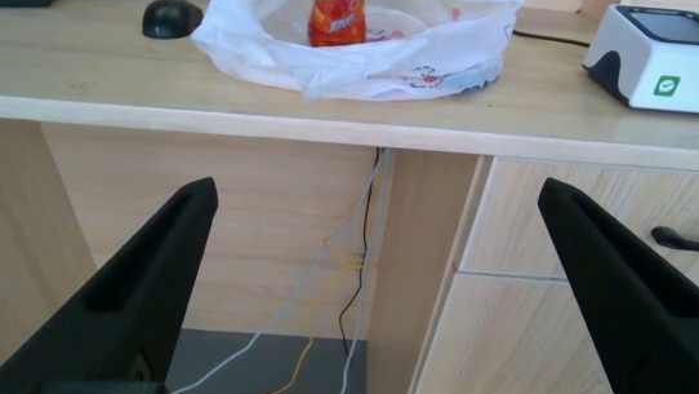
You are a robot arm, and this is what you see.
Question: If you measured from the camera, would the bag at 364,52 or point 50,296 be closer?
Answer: The bag at 364,52

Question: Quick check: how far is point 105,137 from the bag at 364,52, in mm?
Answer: 760 mm

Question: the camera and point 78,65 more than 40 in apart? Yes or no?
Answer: No

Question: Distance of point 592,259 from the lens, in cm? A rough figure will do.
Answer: 10 cm

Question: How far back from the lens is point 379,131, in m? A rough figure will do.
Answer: 0.33 m

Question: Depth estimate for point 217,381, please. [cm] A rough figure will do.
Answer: 110 cm

